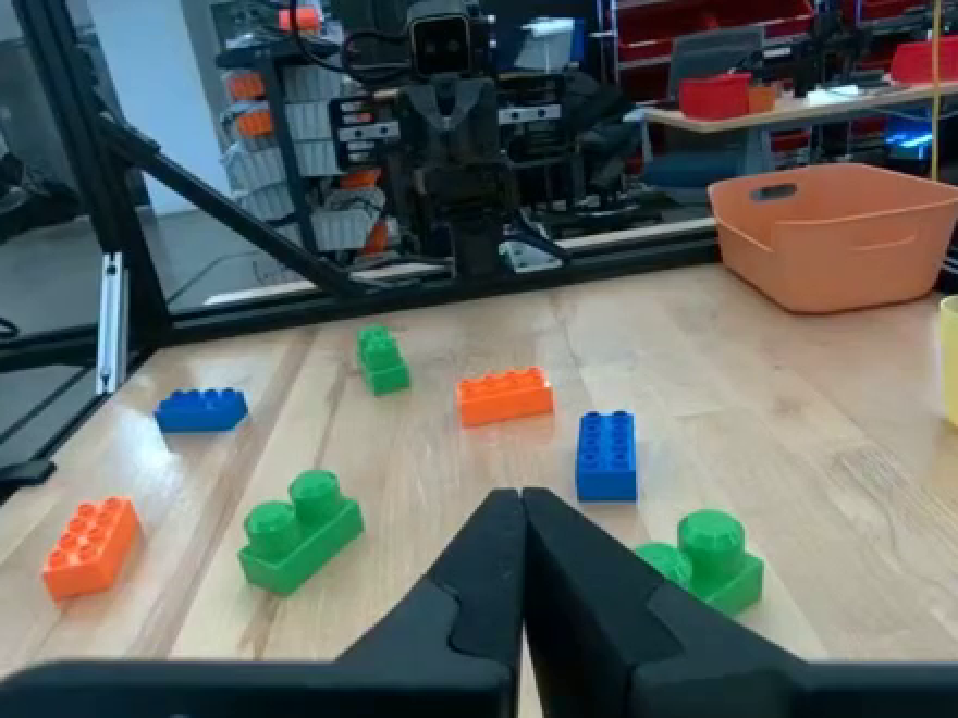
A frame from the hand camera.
Suppose the orange block near (88, 553) is centered in the frame; which way should the camera turn to center the blue studded plastic brick near (606, 455) instead, right or left? Answer: right
Suppose the image were accidentally flipped left-to-right. On which side of centre would the orange rectangular bin near (832, 229) then be, left or right? Answer: left
If the blue studded plastic brick near (606, 455) started tipping sideways toward the orange block near (88, 553), which side of the blue studded plastic brick near (606, 455), right or left as the camera sees it, would need a brace? Answer: left
If the image centre were the origin and the x-axis pointed right, would the orange rectangular bin near (832, 229)'s x value be negative or positive? Answer: positive
